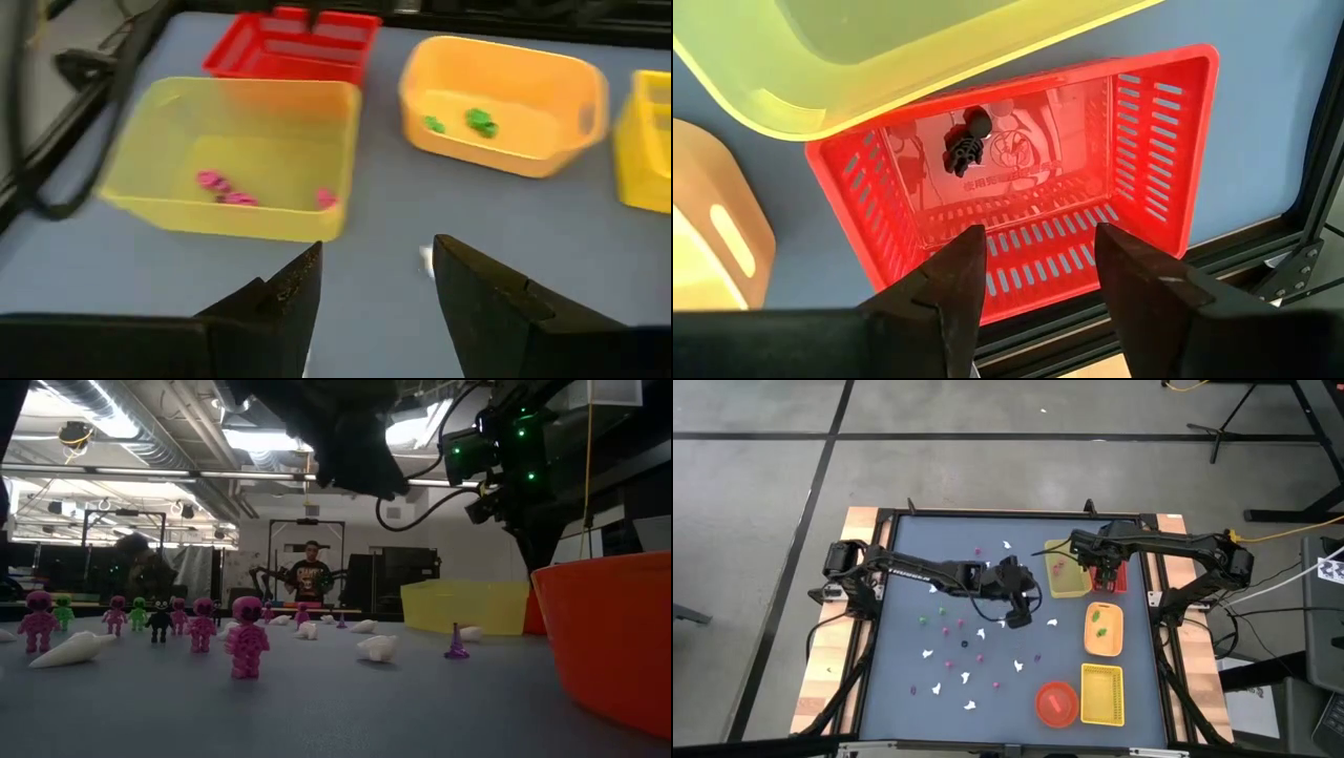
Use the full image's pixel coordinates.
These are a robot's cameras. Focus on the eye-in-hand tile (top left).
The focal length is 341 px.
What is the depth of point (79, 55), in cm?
38.1
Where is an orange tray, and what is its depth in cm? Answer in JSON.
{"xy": [503, 100], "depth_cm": 33.8}
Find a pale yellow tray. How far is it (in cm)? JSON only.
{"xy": [236, 158], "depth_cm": 33.1}
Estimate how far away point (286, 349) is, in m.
0.065
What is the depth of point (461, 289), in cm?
8.4
